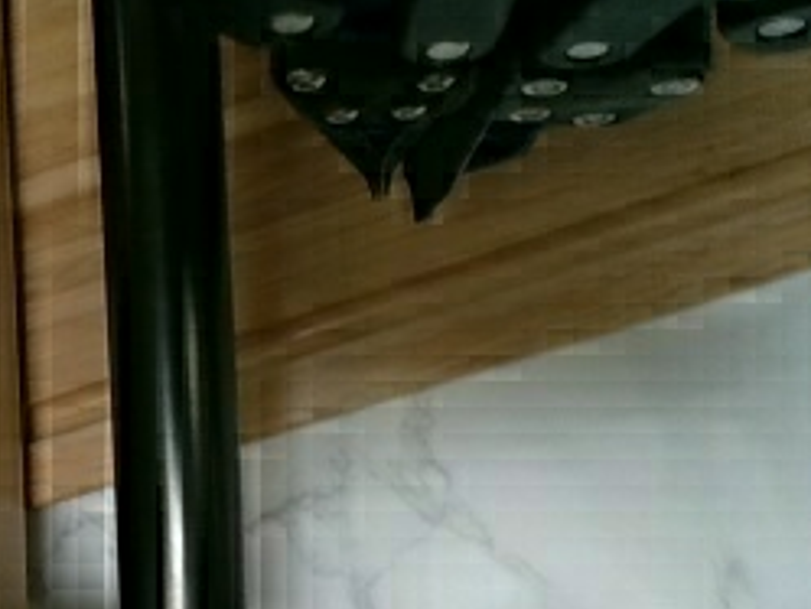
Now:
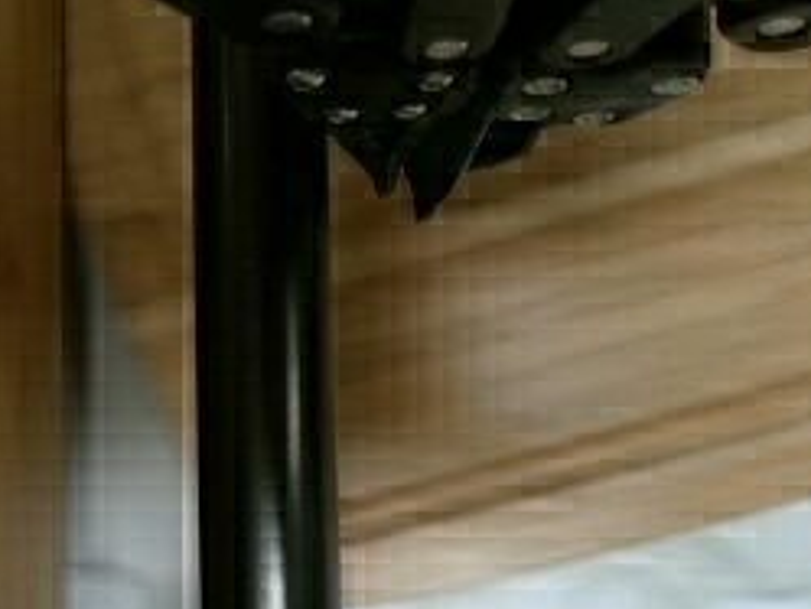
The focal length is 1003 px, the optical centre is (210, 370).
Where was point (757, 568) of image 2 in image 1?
hidden
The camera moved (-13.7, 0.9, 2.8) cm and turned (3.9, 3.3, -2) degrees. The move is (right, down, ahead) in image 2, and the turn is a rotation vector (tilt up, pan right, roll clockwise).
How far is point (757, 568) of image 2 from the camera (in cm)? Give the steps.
In image 1: hidden, so can't triangulate
Depth by eye ≈ 22.0 cm
